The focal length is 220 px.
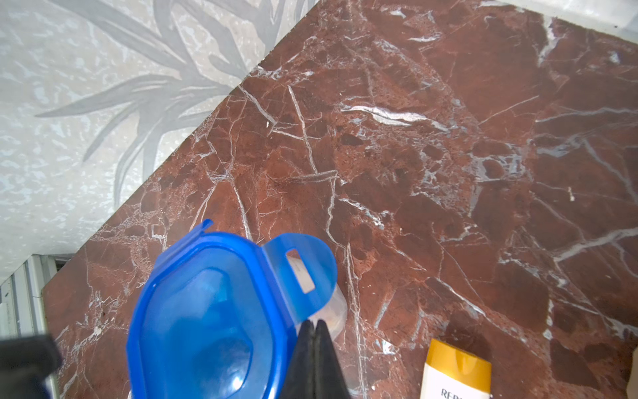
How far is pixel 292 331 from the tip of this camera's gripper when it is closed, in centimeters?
1.1

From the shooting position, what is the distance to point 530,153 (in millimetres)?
215

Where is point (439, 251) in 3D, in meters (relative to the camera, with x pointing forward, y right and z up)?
(0.211, 0.121, -0.045)

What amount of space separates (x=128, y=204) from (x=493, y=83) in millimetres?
508

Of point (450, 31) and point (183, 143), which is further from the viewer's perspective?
point (183, 143)

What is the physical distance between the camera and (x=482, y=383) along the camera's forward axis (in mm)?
161

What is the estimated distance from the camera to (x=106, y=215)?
41.4 cm

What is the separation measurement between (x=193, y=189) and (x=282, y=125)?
0.496 ft

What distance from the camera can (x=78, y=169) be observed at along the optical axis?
0.344 metres

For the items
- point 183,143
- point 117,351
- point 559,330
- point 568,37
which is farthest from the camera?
point 183,143

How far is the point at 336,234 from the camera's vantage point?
0.799 feet

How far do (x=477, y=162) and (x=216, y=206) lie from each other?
0.306 meters

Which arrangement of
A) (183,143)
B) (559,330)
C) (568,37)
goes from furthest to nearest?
(183,143), (568,37), (559,330)

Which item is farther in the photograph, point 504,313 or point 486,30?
point 486,30

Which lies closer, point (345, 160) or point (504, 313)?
point (504, 313)

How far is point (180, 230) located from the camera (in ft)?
0.993

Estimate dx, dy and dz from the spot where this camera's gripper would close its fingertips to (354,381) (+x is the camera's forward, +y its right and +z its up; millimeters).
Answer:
(105, 38, -100)

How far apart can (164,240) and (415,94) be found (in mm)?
366

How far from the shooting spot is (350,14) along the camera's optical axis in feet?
1.095

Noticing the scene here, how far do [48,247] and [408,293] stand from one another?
57.0cm

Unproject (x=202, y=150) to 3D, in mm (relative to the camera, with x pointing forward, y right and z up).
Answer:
(336, -163, 70)

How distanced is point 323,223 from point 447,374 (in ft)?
0.510

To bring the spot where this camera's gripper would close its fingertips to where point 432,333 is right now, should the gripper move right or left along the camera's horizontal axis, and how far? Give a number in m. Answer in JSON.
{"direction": "right", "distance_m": 0.105}

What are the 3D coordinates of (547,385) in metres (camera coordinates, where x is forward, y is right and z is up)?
(0.166, 0.176, -0.128)

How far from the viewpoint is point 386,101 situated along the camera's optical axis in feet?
0.900

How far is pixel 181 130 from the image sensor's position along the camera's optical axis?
1.338 ft

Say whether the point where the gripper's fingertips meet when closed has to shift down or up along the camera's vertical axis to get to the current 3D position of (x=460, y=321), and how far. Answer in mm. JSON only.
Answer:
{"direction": "down", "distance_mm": 46}
